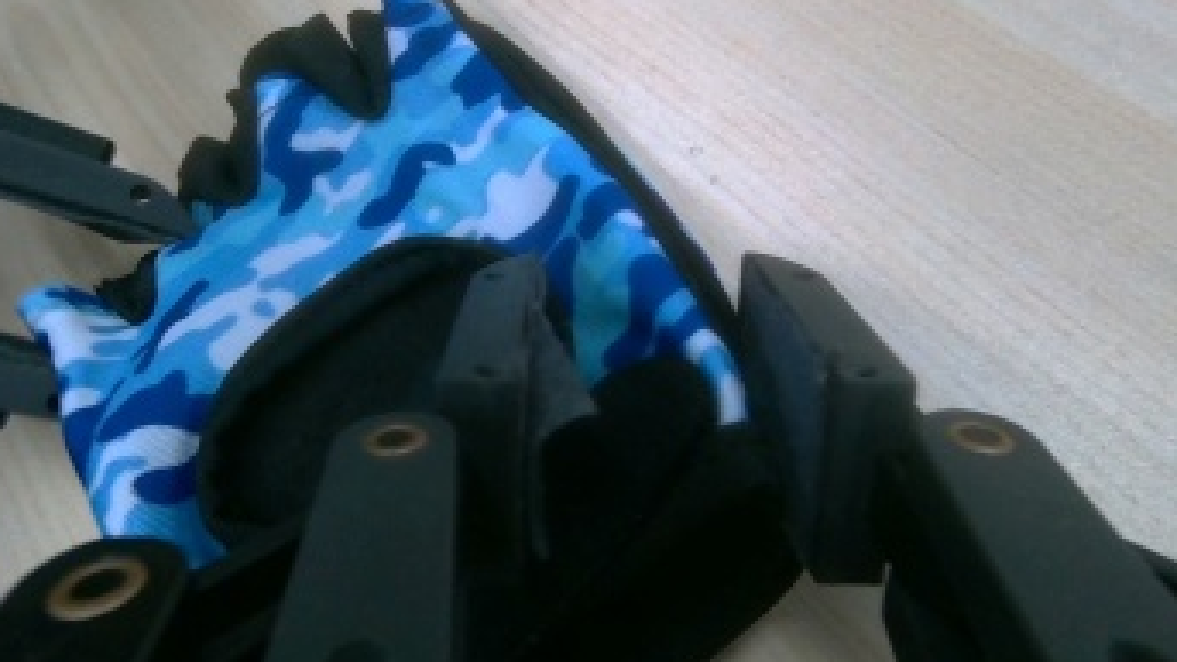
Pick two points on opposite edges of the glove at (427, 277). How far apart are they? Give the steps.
True span ≈ 8.7 cm
Edges: (68, 452), (636, 176)
Apparent span = sqrt((636 - 68)^2 + (452 - 176)^2) = 632 px
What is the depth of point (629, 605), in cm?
8.2
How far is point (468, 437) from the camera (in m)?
0.069
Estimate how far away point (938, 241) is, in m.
0.112
